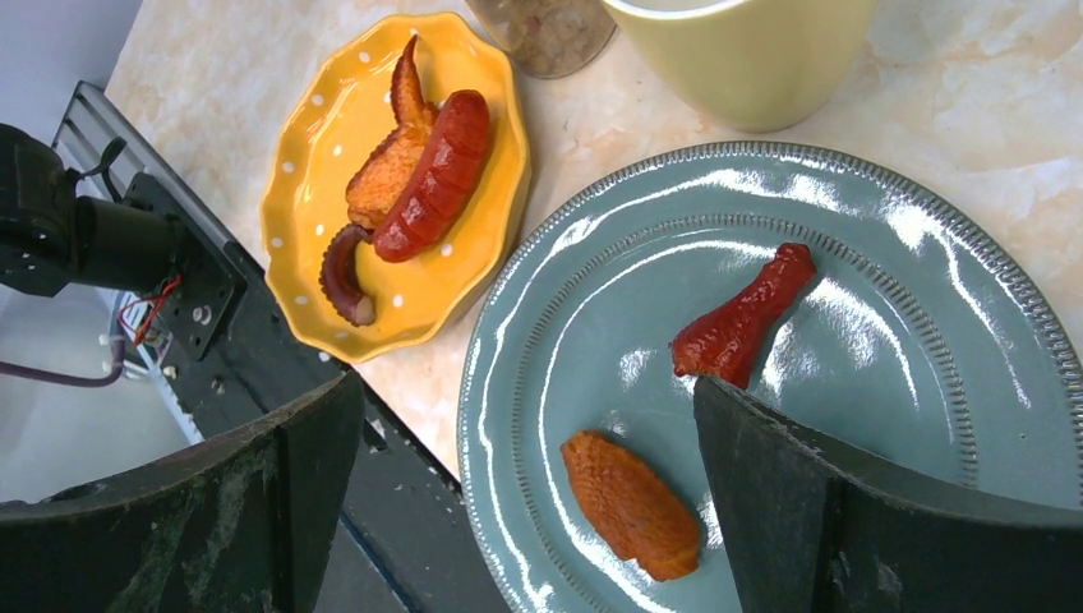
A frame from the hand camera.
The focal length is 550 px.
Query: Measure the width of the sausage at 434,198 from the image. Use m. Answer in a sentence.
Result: The true width of the sausage at 434,198 is 0.030 m.
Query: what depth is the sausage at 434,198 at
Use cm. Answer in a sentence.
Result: Measured from the camera, the sausage at 434,198 is 26.8 cm away.
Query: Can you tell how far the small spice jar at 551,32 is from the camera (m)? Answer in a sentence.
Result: The range from the camera to the small spice jar at 551,32 is 0.257 m.
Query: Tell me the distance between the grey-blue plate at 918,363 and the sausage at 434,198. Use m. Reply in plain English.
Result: Straight-line distance, the grey-blue plate at 918,363 to the sausage at 434,198: 0.210 m.
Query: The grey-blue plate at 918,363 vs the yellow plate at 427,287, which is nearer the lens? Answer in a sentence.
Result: Of the grey-blue plate at 918,363 and the yellow plate at 427,287, nearest the camera position is the grey-blue plate.
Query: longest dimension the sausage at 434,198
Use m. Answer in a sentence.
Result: End to end, the sausage at 434,198 spans about 0.091 m.
